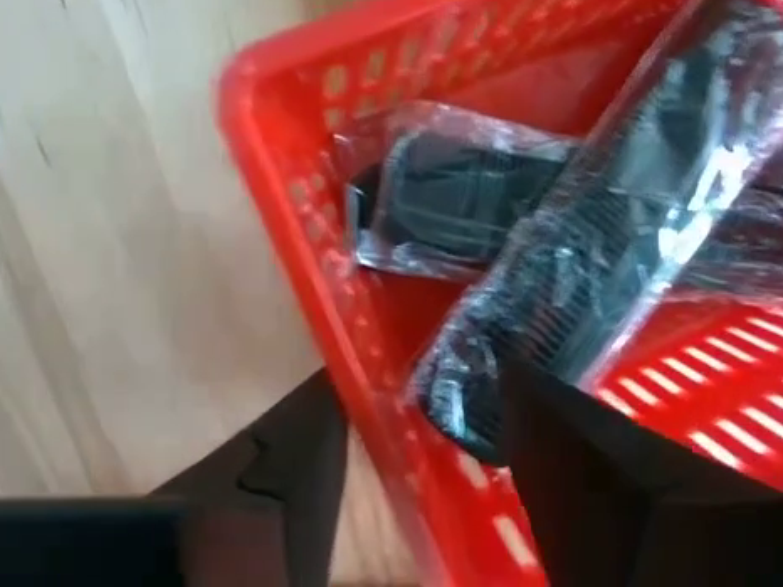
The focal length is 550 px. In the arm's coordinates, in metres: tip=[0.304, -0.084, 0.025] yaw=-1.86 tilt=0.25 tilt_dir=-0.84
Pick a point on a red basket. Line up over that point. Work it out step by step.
Red basket: at (320, 301)
Where the gripper would land: (429, 375)
Offset right in the image ≈ -0.022 m
Offset up in the image ≈ 0.018 m
Image right, in the arm's axes = (cos(yaw), sin(yaw)) = (cos(-1.86), sin(-1.86)) = (-0.285, -0.958)
Image up, in the arm's axes = (-sin(yaw), cos(yaw)) = (0.958, -0.285)
Move = offset right · image right + offset up · image up = -0.022 · (-0.285, -0.958) + 0.018 · (0.958, -0.285) = (0.024, 0.016) m
New position = tip + move = (0.304, -0.084) + (0.024, 0.016) = (0.328, -0.068) m
Distance to move = √(0.024² + 0.016²) = 0.029 m
Lined up before moving (within 0.02 m)? 0.029 ≥ 0.02, so no
